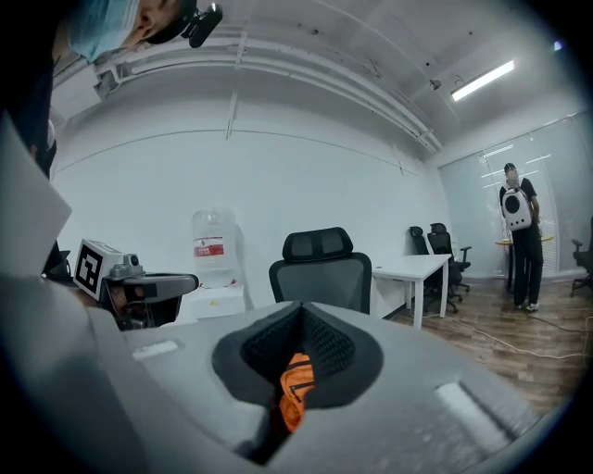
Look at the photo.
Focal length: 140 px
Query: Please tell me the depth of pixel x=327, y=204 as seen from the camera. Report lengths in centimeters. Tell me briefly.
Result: The camera is separated from pixel x=327, y=204 by 130 centimeters.
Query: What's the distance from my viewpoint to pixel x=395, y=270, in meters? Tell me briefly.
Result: Pixel x=395, y=270 is at a depth of 1.10 meters.
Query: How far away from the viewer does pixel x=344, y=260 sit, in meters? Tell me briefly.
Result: The distance between the lens and pixel x=344, y=260 is 0.70 meters.
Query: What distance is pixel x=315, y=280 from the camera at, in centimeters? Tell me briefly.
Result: The distance from the camera to pixel x=315, y=280 is 70 centimeters.
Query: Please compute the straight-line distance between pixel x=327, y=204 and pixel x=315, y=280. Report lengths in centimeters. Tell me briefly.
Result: The distance separating pixel x=327, y=204 and pixel x=315, y=280 is roughly 82 centimeters.
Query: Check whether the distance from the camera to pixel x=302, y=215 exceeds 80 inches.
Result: no
